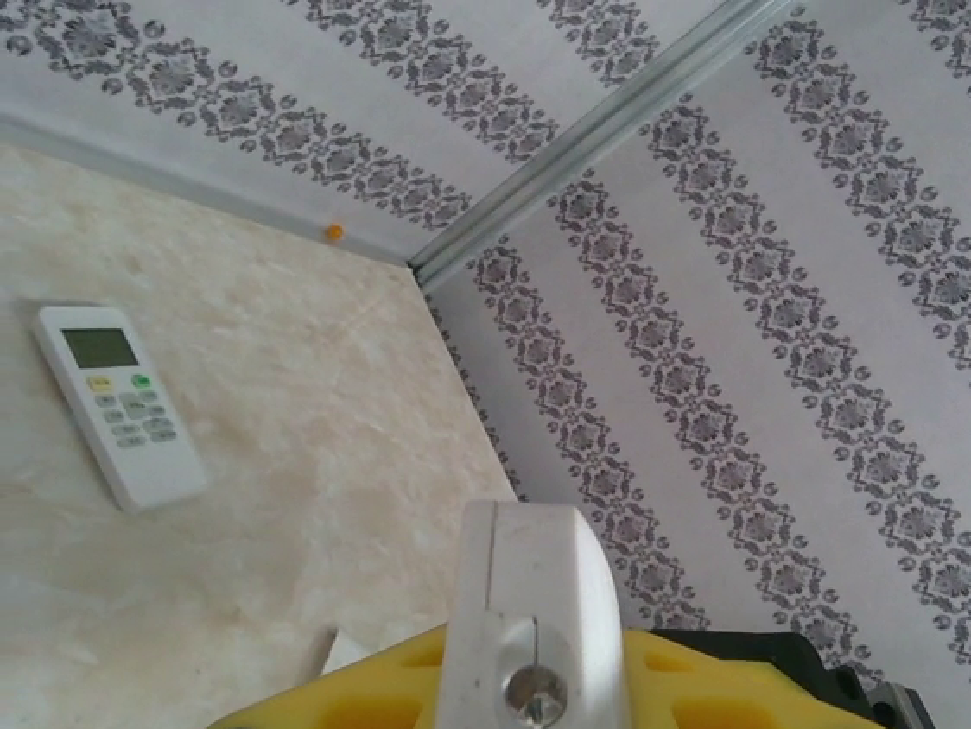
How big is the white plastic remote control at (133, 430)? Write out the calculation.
Physical span ≈ 13.3 cm
Opposite edges: (71, 306), (169, 502)
Apparent span = √((169 − 71)² + (502 − 306)²) = 219 px
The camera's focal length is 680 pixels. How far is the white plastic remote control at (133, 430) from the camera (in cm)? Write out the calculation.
Distance from the camera = focal length × physical span / apparent span = 680 × 13.3 / 219 = 41.3 cm
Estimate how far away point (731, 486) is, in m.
0.72
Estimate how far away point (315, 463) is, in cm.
52.4
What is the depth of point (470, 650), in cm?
6.1
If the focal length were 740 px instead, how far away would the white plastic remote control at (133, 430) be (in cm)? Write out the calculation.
Distance from the camera = focal length × physical span / apparent span = 740 × 13.3 / 219 = 44.9 cm
